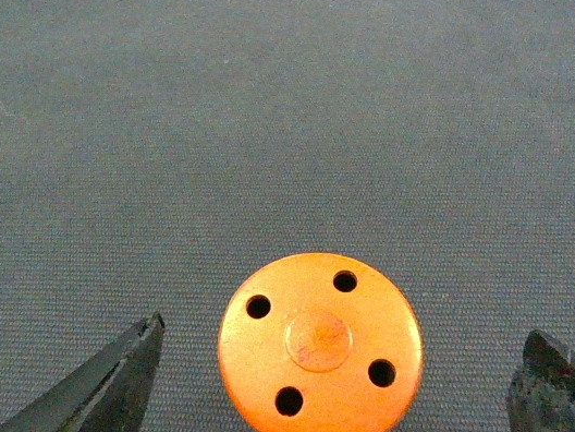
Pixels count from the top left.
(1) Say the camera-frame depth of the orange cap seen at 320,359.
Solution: 9.1 cm.
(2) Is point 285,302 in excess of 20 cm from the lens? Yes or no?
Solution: No.
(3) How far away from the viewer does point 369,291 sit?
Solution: 10.0 cm.
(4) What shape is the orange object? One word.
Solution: Round
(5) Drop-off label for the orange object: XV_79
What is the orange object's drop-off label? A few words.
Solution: Label XV_79
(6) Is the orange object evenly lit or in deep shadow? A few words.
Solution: Fairly evenly lit
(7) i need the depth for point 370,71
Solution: 28.4 cm.
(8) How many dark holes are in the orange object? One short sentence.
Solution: There are four dark holes.
